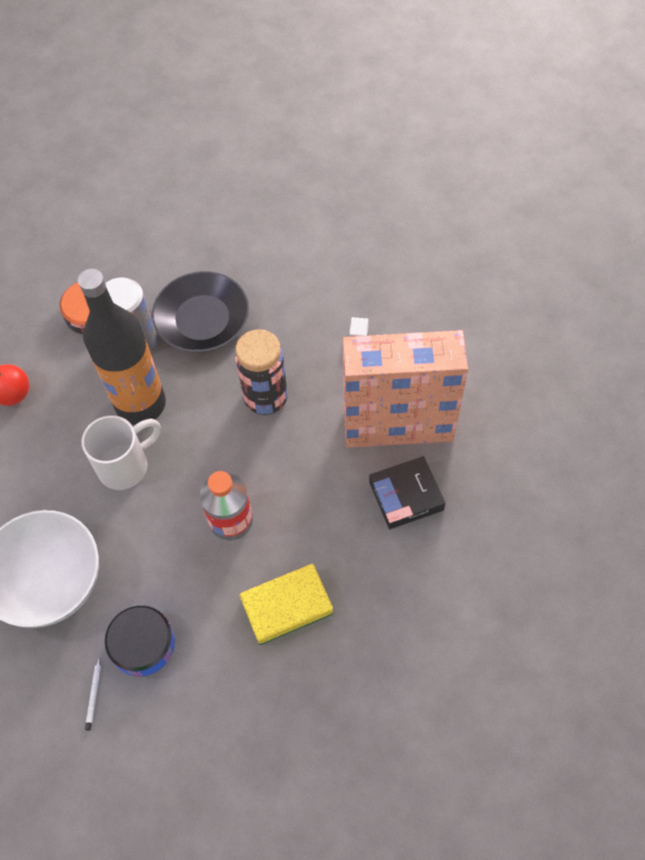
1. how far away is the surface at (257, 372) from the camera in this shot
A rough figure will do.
about 128 cm
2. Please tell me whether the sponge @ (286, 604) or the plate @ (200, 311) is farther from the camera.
the plate
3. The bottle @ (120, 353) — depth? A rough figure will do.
about 122 cm
